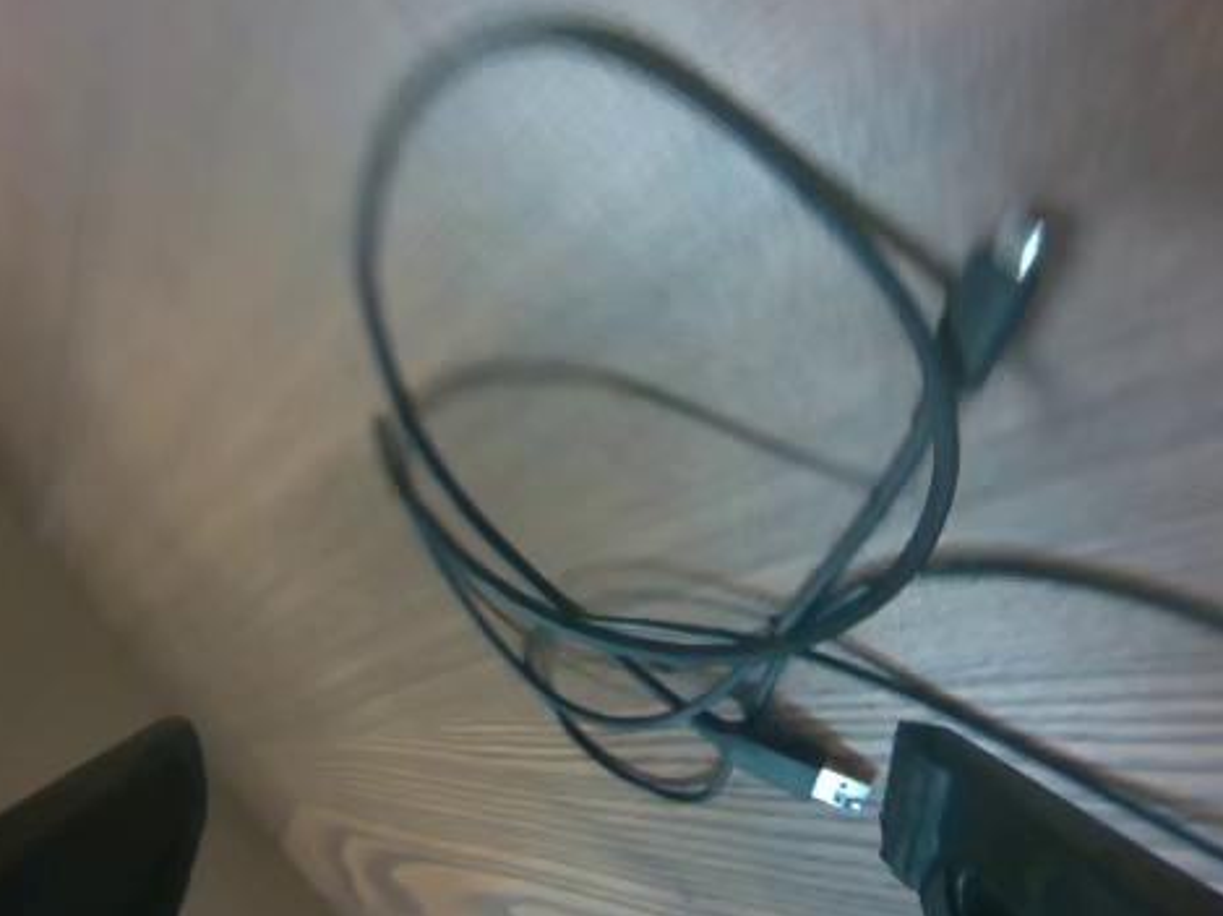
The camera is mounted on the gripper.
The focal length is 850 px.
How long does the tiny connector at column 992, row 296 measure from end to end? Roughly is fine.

0.03 meters

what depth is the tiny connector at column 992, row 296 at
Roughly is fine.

0.14 meters

